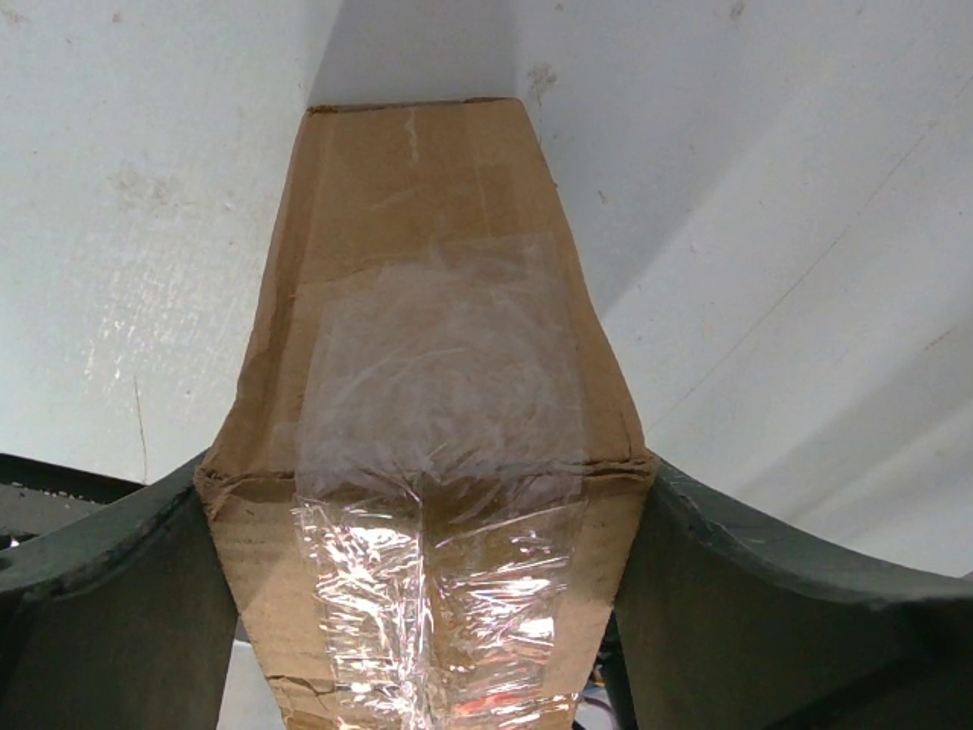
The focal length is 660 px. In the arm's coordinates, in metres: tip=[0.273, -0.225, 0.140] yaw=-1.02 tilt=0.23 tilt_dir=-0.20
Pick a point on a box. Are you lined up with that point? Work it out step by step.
Box: pixel (424, 478)
Going straight down, the gripper lands at: (430, 444)
Gap right in the picture ≈ -0.006 m
Gap up in the picture ≈ 0.029 m (measured in the arm's xy plane; from this camera angle, the point appears below the landing spot)
Picture right, in the arm's axes = (cos(yaw), sin(yaw)) = (cos(-1.02), sin(-1.02)) = (0.523, -0.852)
Picture up, in the arm's axes = (-sin(yaw), cos(yaw)) = (0.852, 0.523)
Move = gap right × picture right + gap up × picture up = -0.006 × (0.523, -0.852) + 0.029 × (0.852, 0.523) = (0.022, 0.020) m
Goal = tip + move = (0.273, -0.225) + (0.022, 0.020) = (0.295, -0.205) m
Length of the move = √(0.022² + 0.020²) = 0.030 m
Lined up (within 0.02 m)? 0.030 ≥ 0.02, so no
